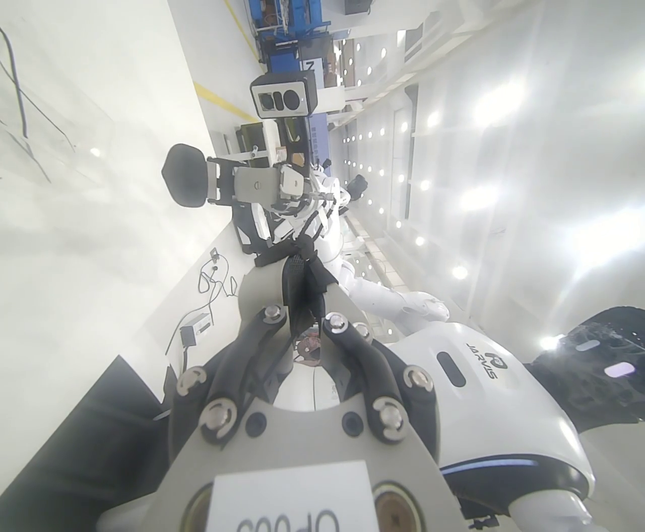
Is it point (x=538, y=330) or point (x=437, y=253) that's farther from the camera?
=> point (x=437, y=253)
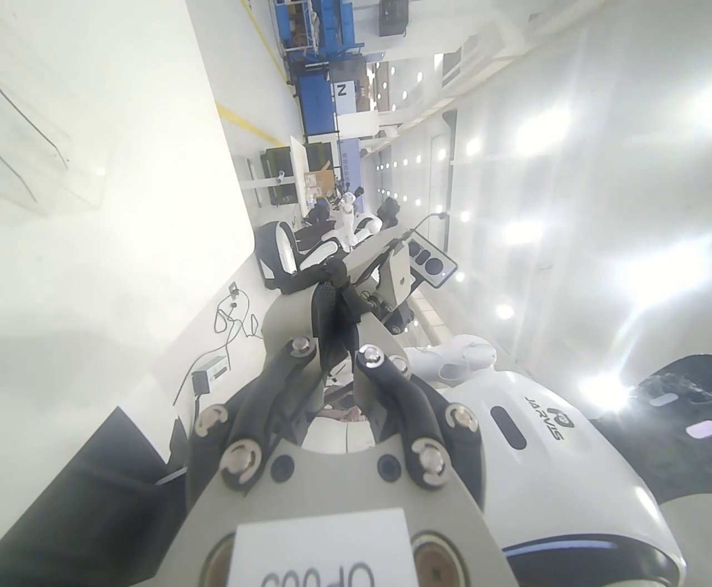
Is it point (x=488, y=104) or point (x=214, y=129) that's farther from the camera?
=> point (x=488, y=104)
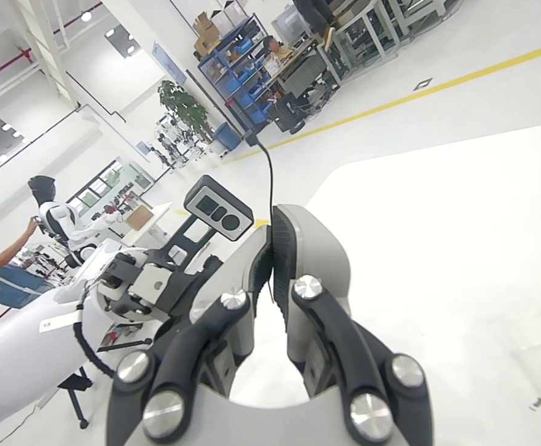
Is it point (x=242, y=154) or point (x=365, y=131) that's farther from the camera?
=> point (x=242, y=154)
